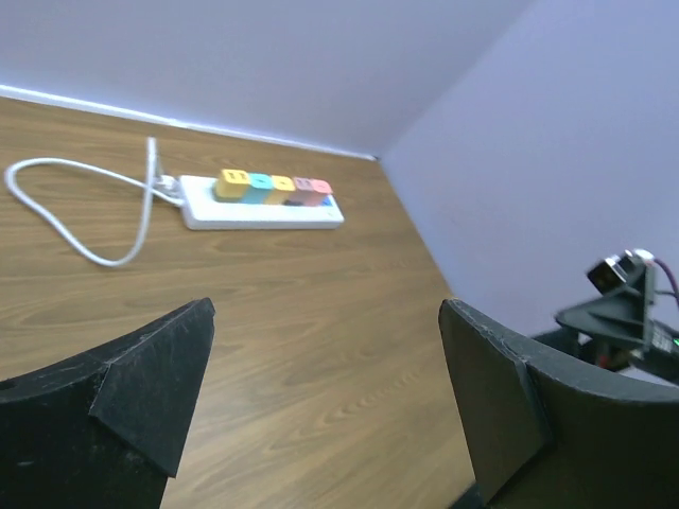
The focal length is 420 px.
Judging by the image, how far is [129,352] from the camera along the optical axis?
0.09m

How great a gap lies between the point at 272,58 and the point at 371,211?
377 mm

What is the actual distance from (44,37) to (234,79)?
0.26 m

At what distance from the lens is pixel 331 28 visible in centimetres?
66.5

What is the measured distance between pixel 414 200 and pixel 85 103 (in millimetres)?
716

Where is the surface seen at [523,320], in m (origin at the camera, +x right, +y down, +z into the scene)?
(0.388, 0.129, 0.885)

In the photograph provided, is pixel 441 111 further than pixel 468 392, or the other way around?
pixel 441 111

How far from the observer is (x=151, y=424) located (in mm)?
102

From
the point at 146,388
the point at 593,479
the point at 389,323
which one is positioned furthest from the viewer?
the point at 389,323

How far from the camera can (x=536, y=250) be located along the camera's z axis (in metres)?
0.86

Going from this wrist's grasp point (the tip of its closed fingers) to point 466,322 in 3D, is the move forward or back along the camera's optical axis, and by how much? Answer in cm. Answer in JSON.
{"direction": "back", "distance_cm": 2.7}

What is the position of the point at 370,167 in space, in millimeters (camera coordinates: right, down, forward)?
(70, -231, 1026)

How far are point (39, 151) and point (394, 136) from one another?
0.75m

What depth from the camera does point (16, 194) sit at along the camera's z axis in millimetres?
451

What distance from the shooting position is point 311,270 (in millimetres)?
691

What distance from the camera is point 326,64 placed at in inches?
28.66

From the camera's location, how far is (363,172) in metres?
0.99

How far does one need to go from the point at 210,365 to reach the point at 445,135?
2.477 ft

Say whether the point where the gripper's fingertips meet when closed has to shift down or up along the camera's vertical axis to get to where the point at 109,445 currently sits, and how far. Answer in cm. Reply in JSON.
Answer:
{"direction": "down", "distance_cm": 2.2}

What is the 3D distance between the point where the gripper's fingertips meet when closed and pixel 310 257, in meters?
0.56

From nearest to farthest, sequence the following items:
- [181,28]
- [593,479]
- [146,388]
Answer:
[593,479] → [146,388] → [181,28]

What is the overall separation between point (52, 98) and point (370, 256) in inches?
22.10

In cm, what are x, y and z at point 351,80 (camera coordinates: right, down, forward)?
(1.8, -34.6, 79.3)

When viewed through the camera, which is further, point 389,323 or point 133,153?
point 389,323

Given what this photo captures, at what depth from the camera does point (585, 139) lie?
2.587 ft

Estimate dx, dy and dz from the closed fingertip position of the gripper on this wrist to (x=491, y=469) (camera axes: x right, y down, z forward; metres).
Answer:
(0.043, 0.036, -0.046)

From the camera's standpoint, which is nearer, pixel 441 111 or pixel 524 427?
pixel 524 427
